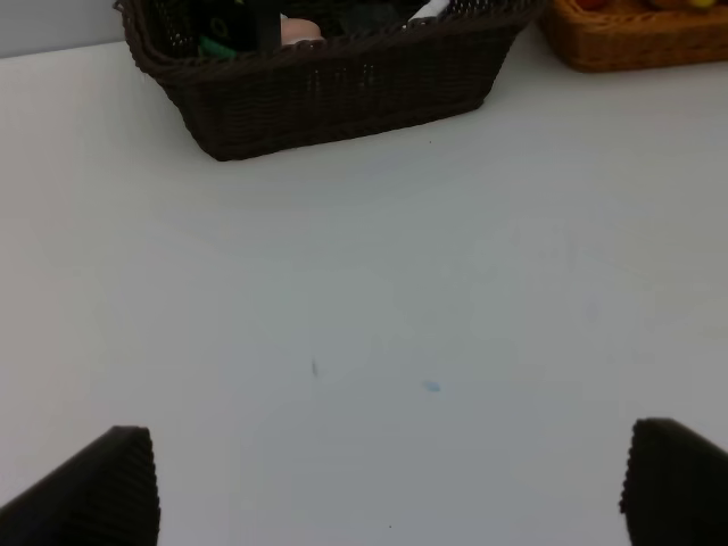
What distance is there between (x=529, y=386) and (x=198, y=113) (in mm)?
265

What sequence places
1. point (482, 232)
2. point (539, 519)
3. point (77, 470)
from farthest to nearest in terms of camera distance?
point (482, 232) > point (539, 519) > point (77, 470)

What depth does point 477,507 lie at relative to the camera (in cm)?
33.9

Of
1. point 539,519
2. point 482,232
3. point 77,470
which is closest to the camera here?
point 77,470

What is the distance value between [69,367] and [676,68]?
52.2 cm

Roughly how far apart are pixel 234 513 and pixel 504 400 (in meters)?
0.152

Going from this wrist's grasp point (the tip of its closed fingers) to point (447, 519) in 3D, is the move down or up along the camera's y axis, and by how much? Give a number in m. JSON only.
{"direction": "down", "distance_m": 0.087}

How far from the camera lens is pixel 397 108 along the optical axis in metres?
0.501

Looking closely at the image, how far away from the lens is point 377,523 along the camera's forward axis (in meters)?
0.333

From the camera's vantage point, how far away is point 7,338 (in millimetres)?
394

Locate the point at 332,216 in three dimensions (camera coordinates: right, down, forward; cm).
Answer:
(-2.5, -4.1, 46.6)

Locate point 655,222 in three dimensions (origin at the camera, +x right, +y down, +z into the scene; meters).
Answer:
(0.193, -0.037, 0.470)

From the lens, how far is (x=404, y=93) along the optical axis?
1.604 feet

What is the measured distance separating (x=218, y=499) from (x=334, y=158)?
0.260 m

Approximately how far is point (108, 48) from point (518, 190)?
36.1 centimetres

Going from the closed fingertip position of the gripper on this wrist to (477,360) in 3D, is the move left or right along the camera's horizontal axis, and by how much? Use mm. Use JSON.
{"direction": "right", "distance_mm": 58}

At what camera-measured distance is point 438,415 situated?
0.371 metres

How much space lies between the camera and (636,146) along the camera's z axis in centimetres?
52.2

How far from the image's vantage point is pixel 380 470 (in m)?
0.350

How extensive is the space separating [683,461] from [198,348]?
12.83 inches

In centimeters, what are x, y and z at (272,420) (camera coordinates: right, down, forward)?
(-5.2, 7.6, 36.7)

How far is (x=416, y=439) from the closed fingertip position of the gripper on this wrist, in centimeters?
24.5

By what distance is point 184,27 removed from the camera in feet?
1.671

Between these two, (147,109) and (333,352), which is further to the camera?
(147,109)

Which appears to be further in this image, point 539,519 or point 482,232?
point 482,232

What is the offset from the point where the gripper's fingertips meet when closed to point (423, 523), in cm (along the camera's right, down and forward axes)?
(2.2, 8.8, 21.0)
